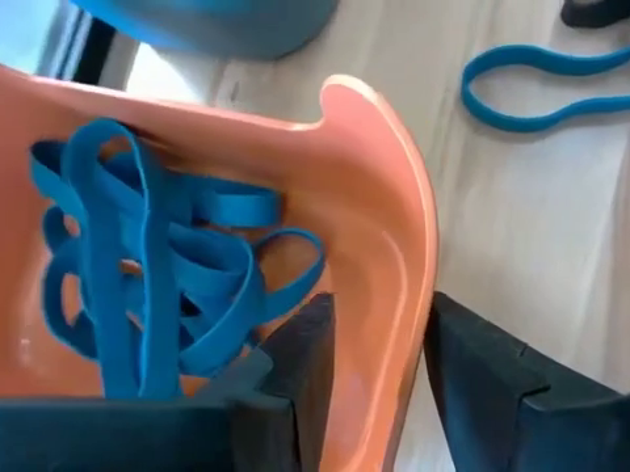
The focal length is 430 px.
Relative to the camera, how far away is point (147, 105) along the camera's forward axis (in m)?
0.18

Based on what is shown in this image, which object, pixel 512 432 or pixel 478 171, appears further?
pixel 478 171

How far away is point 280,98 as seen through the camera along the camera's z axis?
0.25 metres

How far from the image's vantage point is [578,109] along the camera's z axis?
0.19m

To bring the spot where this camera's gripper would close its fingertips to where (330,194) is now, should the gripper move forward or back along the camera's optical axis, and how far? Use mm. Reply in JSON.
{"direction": "forward", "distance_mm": 89}

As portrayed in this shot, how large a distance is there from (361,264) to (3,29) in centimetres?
32.4

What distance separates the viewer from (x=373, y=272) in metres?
0.20

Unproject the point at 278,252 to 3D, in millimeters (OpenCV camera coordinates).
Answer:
(-18, 8, 219)

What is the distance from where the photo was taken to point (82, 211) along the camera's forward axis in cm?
21.5

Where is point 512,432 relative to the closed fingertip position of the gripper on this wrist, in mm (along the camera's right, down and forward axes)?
(11, 9, -49)

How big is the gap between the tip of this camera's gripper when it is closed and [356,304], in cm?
9.8

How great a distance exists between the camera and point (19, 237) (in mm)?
263

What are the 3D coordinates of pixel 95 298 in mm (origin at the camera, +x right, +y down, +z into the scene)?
(-106, 30, 213)

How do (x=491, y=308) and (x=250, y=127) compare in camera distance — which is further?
(x=491, y=308)

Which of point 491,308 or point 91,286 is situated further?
point 91,286

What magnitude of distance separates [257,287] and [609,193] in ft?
0.54

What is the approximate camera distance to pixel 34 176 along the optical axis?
235 mm

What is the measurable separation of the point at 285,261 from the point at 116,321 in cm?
8.6

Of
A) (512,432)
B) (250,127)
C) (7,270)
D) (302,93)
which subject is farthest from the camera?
(7,270)

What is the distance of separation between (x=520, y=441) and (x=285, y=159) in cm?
14.2

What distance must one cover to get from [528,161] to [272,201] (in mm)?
123

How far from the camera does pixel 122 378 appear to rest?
205 millimetres

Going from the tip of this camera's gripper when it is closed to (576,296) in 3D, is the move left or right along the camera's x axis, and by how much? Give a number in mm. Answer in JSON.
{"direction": "right", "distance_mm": 98}

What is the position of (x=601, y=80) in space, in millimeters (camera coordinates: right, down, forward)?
(134, -73, 188)

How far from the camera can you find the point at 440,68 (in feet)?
0.71

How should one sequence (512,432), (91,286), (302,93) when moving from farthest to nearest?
1. (302,93)
2. (91,286)
3. (512,432)

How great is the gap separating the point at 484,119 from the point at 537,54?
0.04 metres
